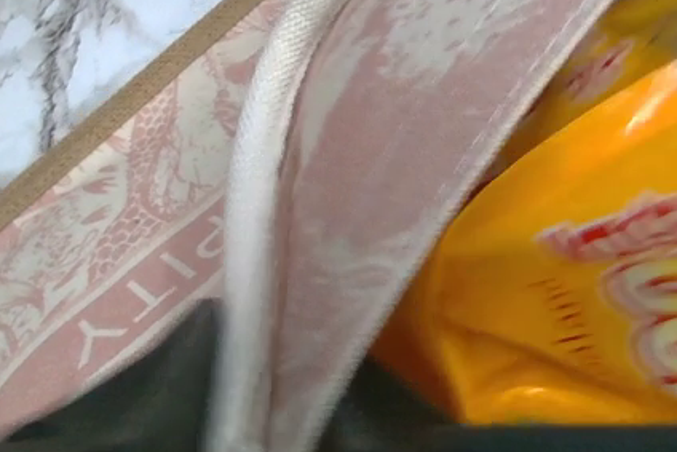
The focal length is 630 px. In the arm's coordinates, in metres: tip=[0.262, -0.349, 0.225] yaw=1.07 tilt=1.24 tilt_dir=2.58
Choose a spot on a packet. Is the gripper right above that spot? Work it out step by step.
Packet: at (612, 283)
Spot straight below the gripper: (264, 318)
Error right in the picture: about 0.045 m
Error up in the picture: about -0.009 m (measured in the arm's xy plane; from this camera angle, the point appears above the landing spot)
Picture right, in the arm's axes = (cos(yaw), sin(yaw)) = (cos(1.07), sin(1.07)) = (0.480, 0.877)
Picture up, in the arm's axes = (-sin(yaw), cos(yaw)) = (-0.877, 0.480)
Move = error right * picture right + error up * picture up = 0.045 * (0.480, 0.877) + (-0.009) * (-0.877, 0.480) = (0.029, 0.035) m
Target = tip + move = (0.262, -0.349) + (0.029, 0.035) = (0.291, -0.314) m
Length of the move = sqrt(0.029^2 + 0.035^2) = 0.045 m
Lined up (within 0.02 m)? 0.045 >= 0.02, so no
